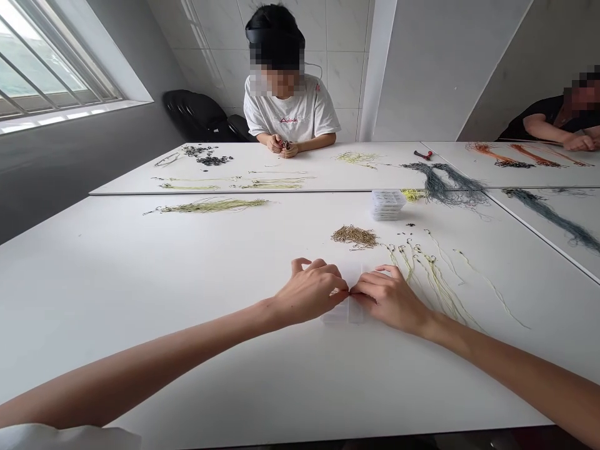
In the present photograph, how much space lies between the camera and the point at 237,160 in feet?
2.82

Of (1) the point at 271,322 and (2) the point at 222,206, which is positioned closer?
(1) the point at 271,322

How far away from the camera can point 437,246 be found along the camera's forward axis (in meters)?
0.39

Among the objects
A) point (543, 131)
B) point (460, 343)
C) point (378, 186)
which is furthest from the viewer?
point (543, 131)

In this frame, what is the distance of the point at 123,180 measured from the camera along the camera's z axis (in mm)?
774

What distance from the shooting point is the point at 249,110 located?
36.83 inches

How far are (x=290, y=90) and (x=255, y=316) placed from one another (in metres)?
0.96

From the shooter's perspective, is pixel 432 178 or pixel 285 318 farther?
pixel 432 178

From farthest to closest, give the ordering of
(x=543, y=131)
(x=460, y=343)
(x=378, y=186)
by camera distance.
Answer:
(x=543, y=131), (x=378, y=186), (x=460, y=343)

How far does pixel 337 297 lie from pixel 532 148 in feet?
4.39

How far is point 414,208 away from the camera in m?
0.51

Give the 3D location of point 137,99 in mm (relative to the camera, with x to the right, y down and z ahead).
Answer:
(-838, -885, 1232)

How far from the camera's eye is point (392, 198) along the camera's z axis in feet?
1.36

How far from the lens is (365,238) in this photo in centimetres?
43.1

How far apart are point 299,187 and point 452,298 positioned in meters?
0.54

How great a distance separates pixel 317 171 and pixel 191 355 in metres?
0.68

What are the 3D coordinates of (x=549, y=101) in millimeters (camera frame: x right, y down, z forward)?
(1338, -891, 822)

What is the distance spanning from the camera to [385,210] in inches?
17.30

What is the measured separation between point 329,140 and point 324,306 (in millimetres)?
972

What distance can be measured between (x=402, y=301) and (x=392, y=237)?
22.3cm

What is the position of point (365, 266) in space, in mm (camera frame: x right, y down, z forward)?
(129, 107, 365)

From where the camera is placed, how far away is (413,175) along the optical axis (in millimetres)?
630

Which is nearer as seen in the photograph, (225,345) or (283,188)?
(225,345)
